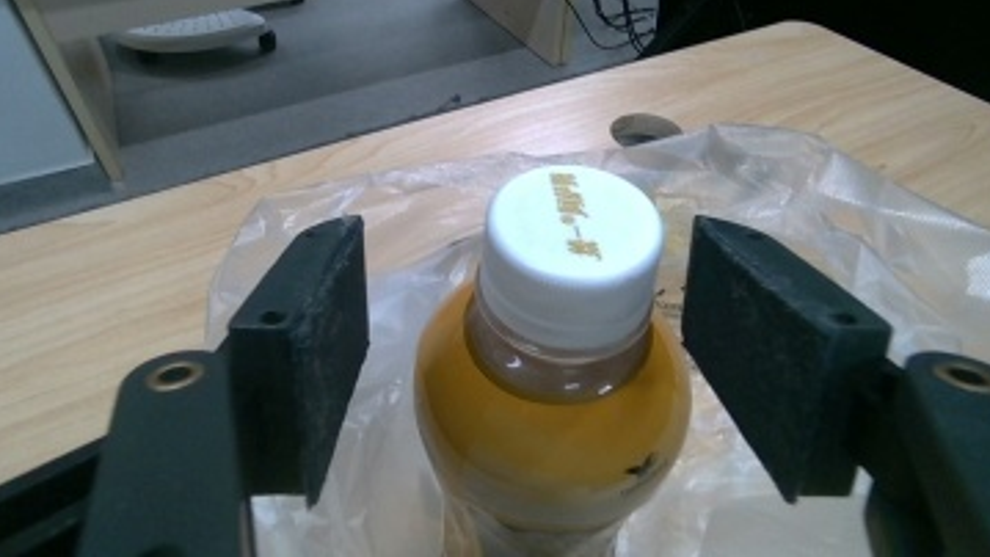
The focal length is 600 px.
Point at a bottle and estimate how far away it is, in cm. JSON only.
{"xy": [550, 359], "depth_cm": 10.2}
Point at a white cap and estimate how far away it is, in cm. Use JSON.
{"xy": [574, 221], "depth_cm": 9.8}
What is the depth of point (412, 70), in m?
1.658
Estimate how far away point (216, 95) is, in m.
1.574
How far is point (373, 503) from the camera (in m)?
0.155
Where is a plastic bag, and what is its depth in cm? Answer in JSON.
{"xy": [947, 279], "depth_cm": 22.5}
